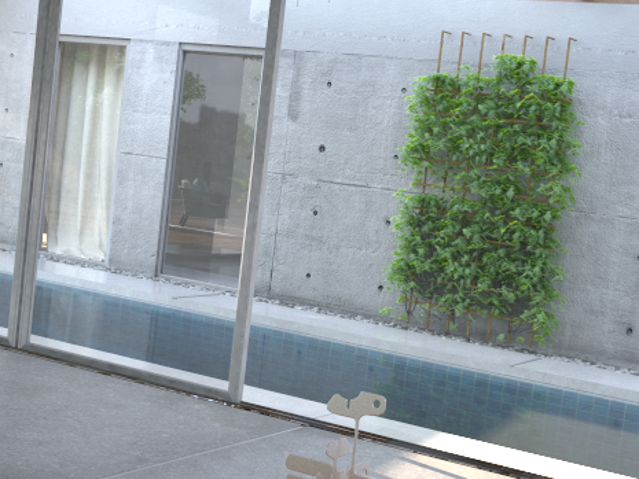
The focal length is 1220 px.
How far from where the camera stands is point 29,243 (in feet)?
26.8

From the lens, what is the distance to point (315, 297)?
11870 mm

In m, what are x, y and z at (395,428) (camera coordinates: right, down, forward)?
(0.44, 1.11, 7.12)

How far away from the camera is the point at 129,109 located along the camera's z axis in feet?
25.4

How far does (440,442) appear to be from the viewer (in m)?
6.90

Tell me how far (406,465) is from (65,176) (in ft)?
10.4

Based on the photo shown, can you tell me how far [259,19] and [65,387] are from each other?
8.08 ft

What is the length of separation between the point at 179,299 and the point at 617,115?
460 cm

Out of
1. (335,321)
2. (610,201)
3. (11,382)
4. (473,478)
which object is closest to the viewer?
(473,478)

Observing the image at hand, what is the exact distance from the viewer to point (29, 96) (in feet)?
26.8

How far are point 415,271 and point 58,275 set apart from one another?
3898 millimetres

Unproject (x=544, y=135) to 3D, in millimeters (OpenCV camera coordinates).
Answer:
(1931, -895, 10426)

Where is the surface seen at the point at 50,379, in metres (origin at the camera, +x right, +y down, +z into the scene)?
(-1.63, 0.85, 7.40)

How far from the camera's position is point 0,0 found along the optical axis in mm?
8311

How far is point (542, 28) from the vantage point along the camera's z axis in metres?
10.7

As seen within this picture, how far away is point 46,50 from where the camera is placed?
8.09m

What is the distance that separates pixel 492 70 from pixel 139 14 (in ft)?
13.7

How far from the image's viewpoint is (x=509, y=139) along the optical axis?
10.6 meters

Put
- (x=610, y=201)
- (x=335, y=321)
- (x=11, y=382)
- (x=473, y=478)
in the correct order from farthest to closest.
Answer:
(x=335, y=321)
(x=610, y=201)
(x=11, y=382)
(x=473, y=478)

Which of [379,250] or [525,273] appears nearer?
[525,273]

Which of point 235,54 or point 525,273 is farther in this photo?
point 525,273

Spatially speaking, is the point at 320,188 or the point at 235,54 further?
the point at 320,188

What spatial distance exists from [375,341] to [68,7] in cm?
400
